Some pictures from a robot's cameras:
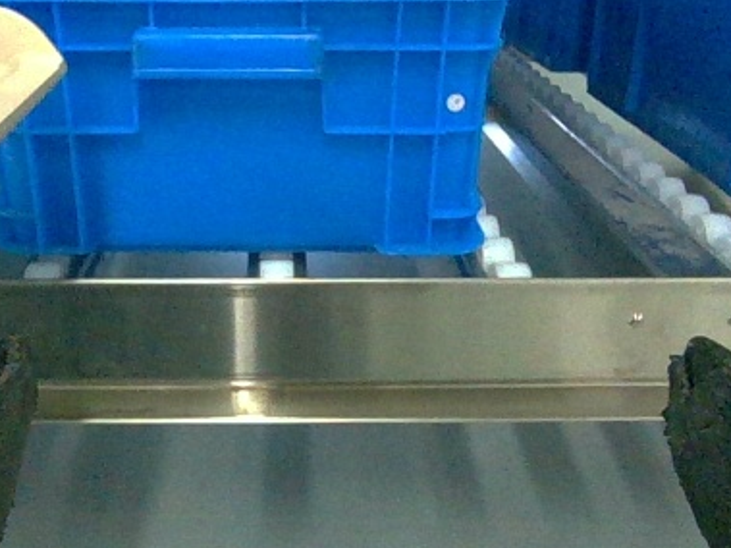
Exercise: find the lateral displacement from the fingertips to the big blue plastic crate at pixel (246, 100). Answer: Left by 3.3 centimetres.
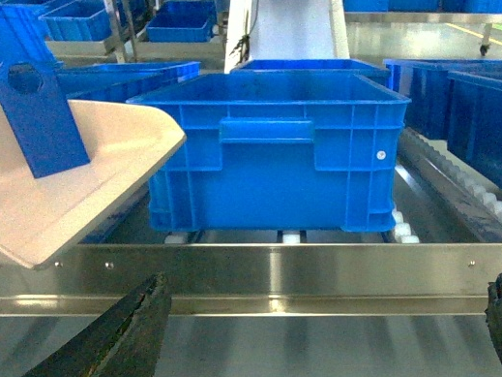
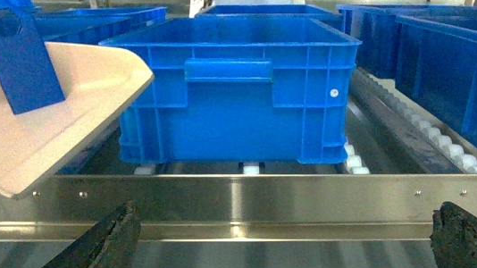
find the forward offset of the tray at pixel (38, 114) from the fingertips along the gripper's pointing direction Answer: Approx. 21.9 centimetres.
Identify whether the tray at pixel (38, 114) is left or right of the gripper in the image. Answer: Left.
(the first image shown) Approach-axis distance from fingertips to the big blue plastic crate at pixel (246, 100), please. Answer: Approx. 34.4 centimetres.
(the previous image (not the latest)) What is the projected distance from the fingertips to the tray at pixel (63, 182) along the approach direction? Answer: Approx. 21.4 centimetres.
